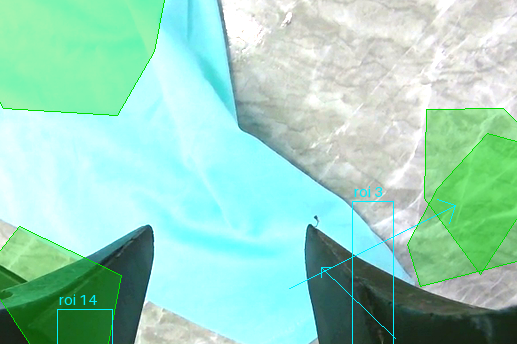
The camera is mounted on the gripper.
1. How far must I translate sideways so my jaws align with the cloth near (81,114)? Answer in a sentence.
The sideways correction needed to align the end effector with the cloth near (81,114) is 11 centimeters to the left.
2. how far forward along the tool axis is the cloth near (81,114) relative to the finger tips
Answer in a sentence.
Along where the gripper points, the separation between its tips and the cloth near (81,114) is 13 centimeters.
